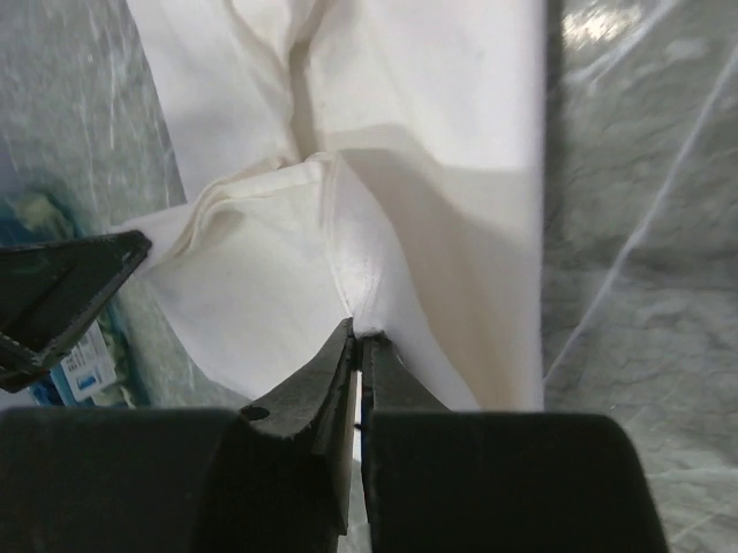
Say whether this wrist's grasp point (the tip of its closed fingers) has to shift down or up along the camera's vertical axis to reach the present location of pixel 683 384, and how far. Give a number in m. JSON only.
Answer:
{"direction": "down", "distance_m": 0.021}

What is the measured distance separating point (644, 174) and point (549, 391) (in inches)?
3.88

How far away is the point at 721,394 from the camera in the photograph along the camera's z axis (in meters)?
0.15

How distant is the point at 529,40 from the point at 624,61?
0.094 ft

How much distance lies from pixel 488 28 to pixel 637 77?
48 millimetres

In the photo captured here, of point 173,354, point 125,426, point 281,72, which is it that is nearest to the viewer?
point 125,426

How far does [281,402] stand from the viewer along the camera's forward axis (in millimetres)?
81

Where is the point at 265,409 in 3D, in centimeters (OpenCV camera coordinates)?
(-1.9, 2.3, 7.7)

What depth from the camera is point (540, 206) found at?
0.527 ft

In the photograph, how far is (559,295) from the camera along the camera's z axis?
6.91 inches

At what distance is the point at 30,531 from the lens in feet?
0.10

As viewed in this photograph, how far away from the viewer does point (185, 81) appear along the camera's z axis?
0.26 meters

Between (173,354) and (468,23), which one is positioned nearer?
(468,23)

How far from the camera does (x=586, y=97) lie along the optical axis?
14.4 cm

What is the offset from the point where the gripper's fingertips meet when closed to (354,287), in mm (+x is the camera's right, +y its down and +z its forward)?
(-2, -14, 1)

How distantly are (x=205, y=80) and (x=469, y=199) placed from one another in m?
0.17

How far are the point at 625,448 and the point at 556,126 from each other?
5.59 inches

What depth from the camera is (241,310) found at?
284 mm

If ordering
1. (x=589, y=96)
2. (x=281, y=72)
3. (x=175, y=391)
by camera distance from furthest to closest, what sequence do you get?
1. (x=175, y=391)
2. (x=281, y=72)
3. (x=589, y=96)

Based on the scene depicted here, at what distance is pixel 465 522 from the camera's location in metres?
0.03

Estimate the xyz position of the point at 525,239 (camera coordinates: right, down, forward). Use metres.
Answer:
(0.054, -0.013, 0.166)

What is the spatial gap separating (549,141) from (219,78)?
172 millimetres

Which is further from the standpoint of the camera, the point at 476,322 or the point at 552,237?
the point at 476,322

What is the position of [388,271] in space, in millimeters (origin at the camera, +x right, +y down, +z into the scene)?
(3, -1, 150)

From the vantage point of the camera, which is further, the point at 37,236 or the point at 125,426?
the point at 37,236

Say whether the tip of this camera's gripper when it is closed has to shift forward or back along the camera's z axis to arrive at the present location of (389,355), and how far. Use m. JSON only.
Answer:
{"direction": "back", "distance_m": 0.040}

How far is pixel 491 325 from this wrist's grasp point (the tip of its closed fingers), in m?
0.07
